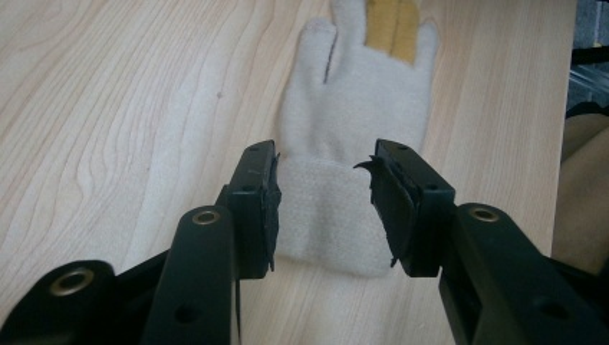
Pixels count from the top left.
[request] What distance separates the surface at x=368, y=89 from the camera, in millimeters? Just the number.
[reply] 186
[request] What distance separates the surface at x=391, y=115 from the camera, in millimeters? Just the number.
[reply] 186
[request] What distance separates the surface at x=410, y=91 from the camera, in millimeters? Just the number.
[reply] 198
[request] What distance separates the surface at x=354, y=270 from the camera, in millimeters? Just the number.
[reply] 158
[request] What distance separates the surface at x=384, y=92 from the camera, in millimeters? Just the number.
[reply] 189
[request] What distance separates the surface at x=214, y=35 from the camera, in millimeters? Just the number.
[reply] 211
